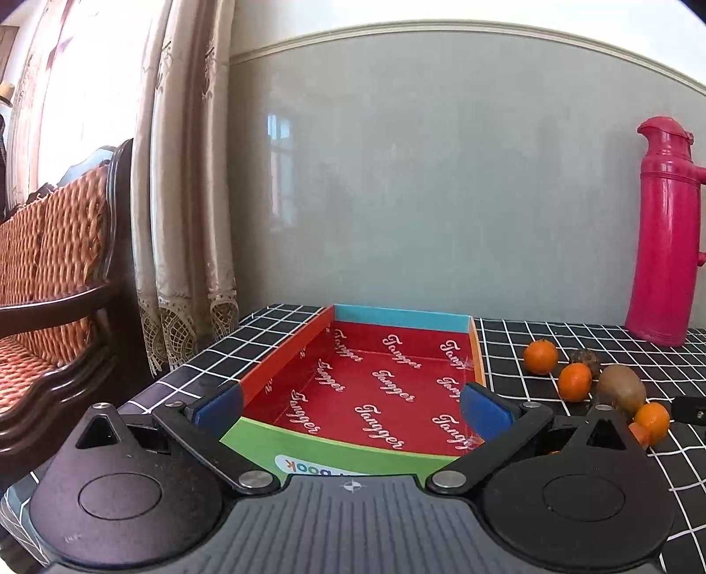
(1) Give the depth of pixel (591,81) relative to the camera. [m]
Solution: 0.383
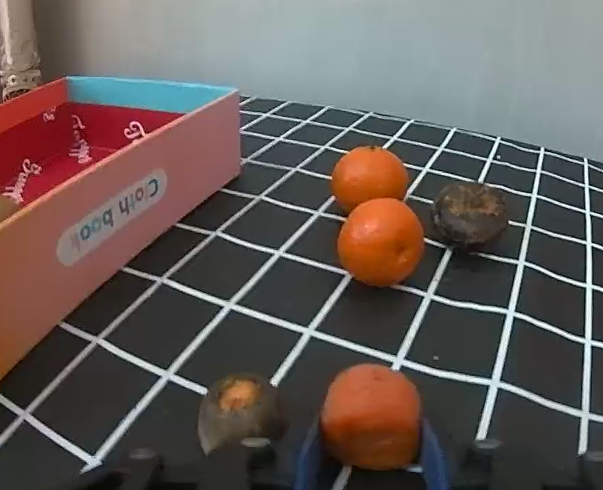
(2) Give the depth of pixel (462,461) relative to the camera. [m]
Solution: 0.092
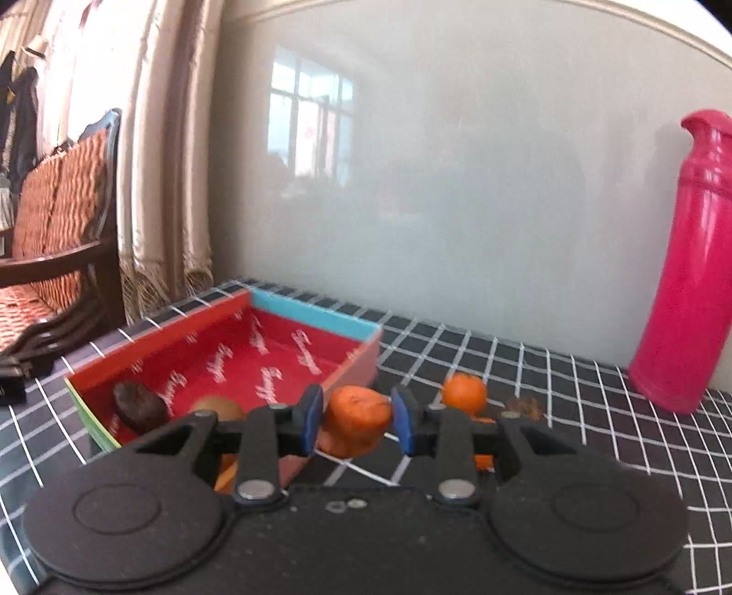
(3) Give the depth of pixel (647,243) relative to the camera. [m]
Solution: 0.344
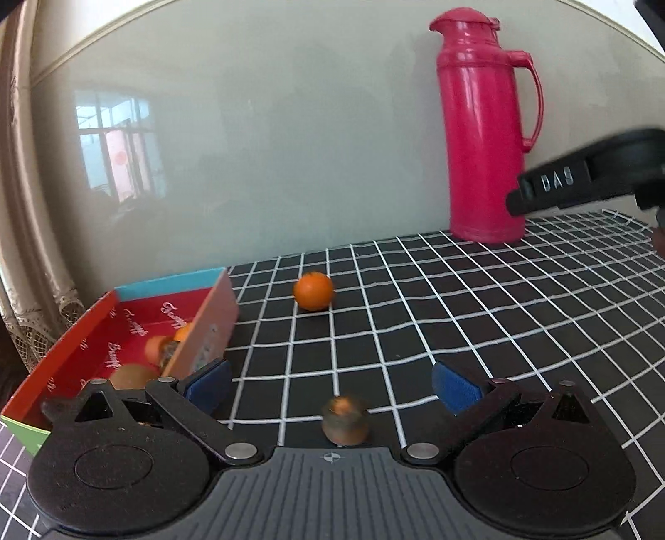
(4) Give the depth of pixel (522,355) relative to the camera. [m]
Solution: 0.219
